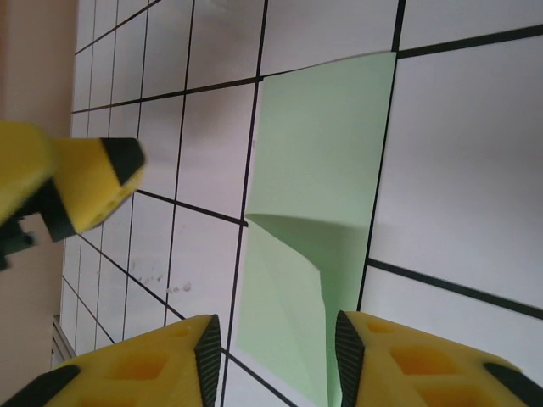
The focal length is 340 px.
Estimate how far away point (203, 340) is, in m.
0.08
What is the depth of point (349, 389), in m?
0.08
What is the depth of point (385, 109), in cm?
16.1
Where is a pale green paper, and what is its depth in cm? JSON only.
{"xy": [323, 112], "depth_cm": 18.8}
